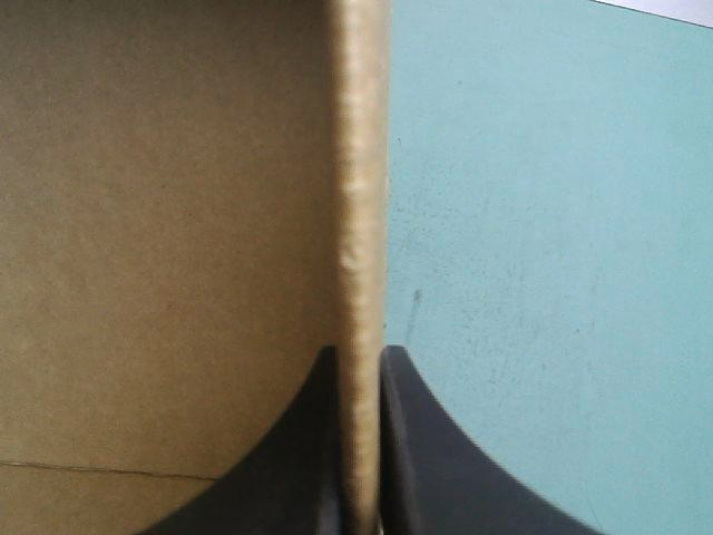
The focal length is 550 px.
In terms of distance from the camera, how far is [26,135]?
16.8 centimetres

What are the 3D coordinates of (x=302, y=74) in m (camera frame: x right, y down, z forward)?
(-0.015, -0.048, 0.159)

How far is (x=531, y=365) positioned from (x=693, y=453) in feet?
0.445

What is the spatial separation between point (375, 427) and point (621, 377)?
0.412 meters

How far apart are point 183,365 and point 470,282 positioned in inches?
12.30

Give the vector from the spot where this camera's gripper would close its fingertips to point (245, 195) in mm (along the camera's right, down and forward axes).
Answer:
(-35, -46, 46)

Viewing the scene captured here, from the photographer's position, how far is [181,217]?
6.75 inches

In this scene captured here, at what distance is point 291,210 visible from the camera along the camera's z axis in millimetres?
169

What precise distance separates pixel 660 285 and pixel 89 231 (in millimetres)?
452

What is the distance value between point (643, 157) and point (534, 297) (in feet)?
0.588

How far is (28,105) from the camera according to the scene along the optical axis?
0.544 feet

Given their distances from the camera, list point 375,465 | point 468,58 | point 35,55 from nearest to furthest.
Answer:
point 375,465, point 35,55, point 468,58

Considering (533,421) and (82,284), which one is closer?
(82,284)

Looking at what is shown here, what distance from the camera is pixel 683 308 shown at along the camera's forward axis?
46.3cm

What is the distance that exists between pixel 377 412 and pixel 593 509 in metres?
0.393

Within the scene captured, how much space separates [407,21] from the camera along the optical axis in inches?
21.46

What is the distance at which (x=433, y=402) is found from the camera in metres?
0.094

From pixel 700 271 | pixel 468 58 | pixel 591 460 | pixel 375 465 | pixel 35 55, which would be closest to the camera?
pixel 375 465

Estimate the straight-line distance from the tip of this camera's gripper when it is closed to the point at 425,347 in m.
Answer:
0.319

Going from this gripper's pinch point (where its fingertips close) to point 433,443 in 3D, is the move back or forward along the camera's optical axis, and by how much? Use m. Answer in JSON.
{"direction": "back", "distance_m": 0.041}

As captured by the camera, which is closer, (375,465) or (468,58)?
(375,465)

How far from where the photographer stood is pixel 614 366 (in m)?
0.442

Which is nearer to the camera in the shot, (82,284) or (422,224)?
(82,284)

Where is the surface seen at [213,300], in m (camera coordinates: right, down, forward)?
(-0.046, 0.019, 0.177)

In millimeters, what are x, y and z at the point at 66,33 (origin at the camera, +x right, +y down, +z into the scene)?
(-83, -60, 160)

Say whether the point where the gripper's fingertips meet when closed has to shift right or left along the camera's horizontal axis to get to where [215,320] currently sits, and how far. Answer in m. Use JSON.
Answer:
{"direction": "left", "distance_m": 0.047}

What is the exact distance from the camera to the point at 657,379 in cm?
44.1
